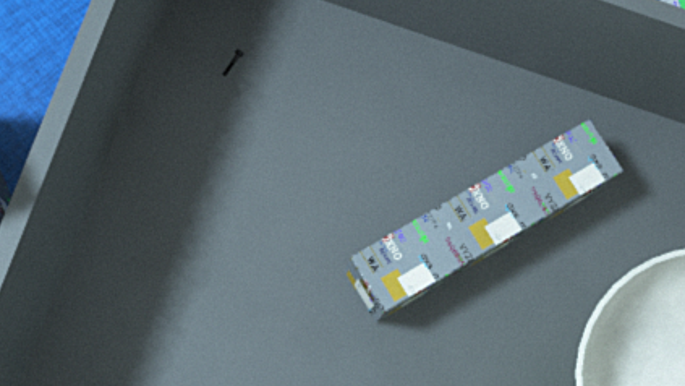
What is the distance between the camera and the point at (255, 206) in millimeters? 672 millimetres
Camera distance of the point at (557, 294) in millimeters? 675 millimetres
What distance separates the point at (287, 273) from the camera in millimeters? 663 millimetres
The point at (553, 273) is how far from the camera in millimeters? 678 millimetres
From the viewpoint of this shot, is the point at (653, 197) under 420 millimetres away? nope
